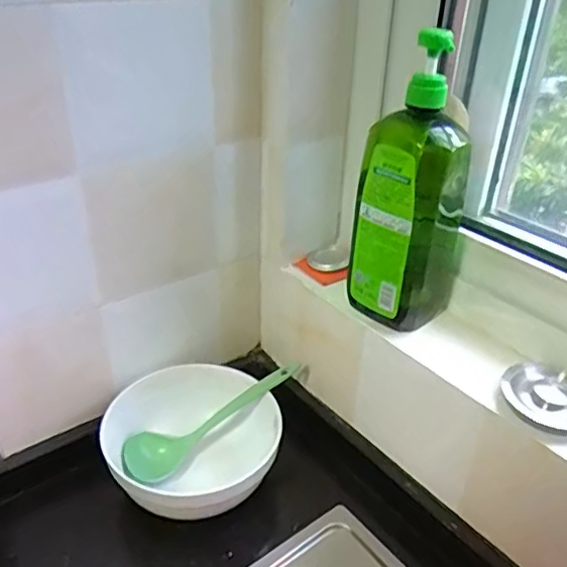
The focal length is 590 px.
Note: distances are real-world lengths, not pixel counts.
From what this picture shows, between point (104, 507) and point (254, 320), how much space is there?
29.4 centimetres

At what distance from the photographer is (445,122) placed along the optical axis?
0.544 meters

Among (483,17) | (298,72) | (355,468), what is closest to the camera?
(483,17)

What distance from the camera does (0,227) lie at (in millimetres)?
534

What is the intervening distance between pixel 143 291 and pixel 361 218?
0.265 m

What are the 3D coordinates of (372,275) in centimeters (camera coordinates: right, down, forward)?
(9.1, -0.8, 59.6)

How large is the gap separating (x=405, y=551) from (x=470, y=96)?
499mm

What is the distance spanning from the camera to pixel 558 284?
1.814 ft

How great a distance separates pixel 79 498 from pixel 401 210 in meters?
0.500

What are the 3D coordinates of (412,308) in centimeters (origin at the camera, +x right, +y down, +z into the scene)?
(13.0, 2.5, 59.2)

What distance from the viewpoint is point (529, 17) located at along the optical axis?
0.540 metres

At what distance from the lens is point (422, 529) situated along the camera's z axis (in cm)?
63.8

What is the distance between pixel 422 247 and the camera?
1.822 ft

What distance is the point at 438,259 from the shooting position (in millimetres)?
579

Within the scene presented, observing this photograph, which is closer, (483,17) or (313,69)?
(483,17)

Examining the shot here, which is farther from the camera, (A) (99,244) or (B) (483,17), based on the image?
(A) (99,244)

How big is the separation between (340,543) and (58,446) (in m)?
0.337

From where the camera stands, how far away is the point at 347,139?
2.197 ft

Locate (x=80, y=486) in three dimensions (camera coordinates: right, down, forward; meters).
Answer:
(-0.245, 0.245, 0.707)

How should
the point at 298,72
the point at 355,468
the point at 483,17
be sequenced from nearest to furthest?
the point at 483,17 → the point at 298,72 → the point at 355,468

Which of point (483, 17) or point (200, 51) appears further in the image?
point (200, 51)

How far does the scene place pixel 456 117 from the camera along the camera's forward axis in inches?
21.37

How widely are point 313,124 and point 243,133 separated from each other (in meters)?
0.077
